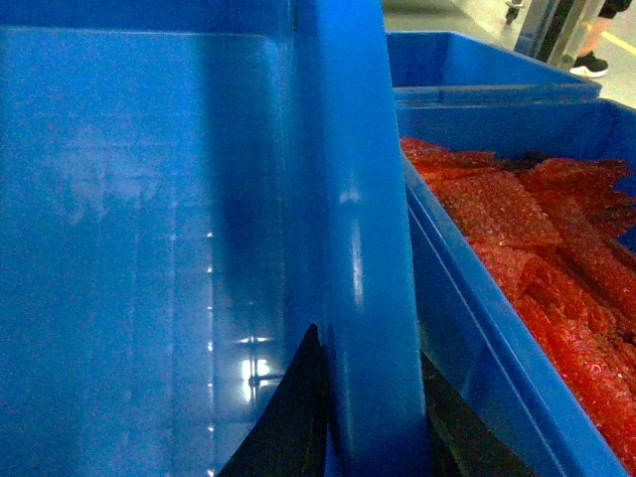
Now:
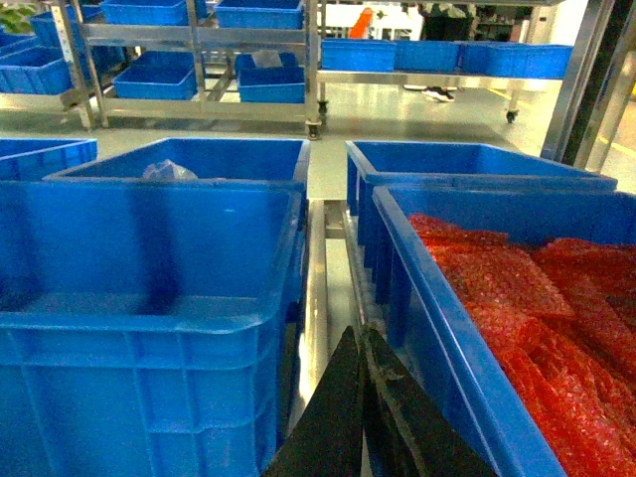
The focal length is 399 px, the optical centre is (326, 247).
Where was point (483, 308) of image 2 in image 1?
[481, 244]
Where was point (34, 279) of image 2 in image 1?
out of view
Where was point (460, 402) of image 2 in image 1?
[492, 371]
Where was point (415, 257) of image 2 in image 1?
[426, 210]
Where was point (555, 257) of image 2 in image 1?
[541, 178]
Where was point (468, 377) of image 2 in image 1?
[508, 358]
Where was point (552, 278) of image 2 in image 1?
[539, 202]
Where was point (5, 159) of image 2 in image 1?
out of view
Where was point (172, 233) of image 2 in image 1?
hidden
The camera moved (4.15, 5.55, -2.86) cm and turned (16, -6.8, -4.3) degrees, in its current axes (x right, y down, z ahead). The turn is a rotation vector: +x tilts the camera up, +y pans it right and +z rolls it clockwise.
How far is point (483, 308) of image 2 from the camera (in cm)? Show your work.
In image 1: (481, 244)
Lens distortion: small
Corrected for the turn = (481, 244) rotated by (-16, 6.8, 4.3) degrees = (542, 376)
Shift in y = 376 − 308 = 68 px
Pixels from centre = 376 − 247 = 129 px
Depth = (focal length × move down − pixels from centre × move ahead) / shift = (399 × 5.55 − 129 × (-2.86)) / 68 = (2214.45 − (-368.94)) / 68 = 2583.39 / 68 = 38.0 cm
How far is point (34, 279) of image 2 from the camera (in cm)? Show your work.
In image 1: out of view, so can't triangulate
Depth by eye ≈ 54.9 cm
